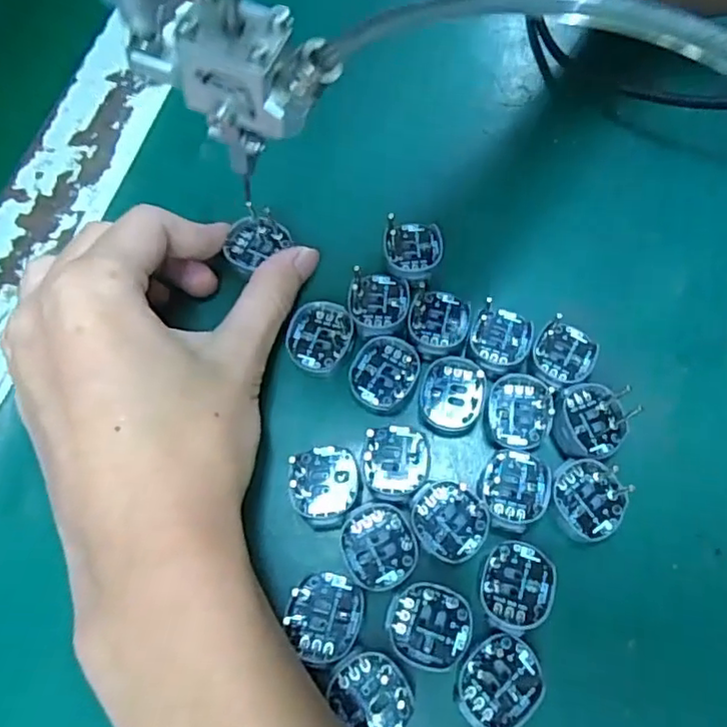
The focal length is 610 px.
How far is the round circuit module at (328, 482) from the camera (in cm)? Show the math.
Endpoints: (324, 446), (324, 528)
Physical span ≈ 2.9 cm
Apparent span = 528 - 446 = 82 px
Distance from the camera = focal length · physical span / apparent span = 610 · 2.9 / 82 = 21.6 cm
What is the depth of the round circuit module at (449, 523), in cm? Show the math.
Endpoints: (449, 481), (449, 564)
Physical span ≈ 2.9 cm
Apparent span = 564 - 481 = 83 px
Distance from the camera = focal length · physical span / apparent span = 610 · 2.9 / 83 = 21.3 cm
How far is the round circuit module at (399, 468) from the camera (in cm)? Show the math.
Endpoints: (395, 425), (395, 503)
Physical span ≈ 2.8 cm
Apparent span = 503 - 425 = 78 px
Distance from the camera = focal length · physical span / apparent span = 610 · 2.8 / 78 = 21.9 cm
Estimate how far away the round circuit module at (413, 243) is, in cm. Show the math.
Endpoints: (413, 222), (413, 281)
Physical span ≈ 2.5 cm
Apparent span = 281 - 222 = 59 px
Distance from the camera = focal length · physical span / apparent span = 610 · 2.5 / 59 = 25.8 cm
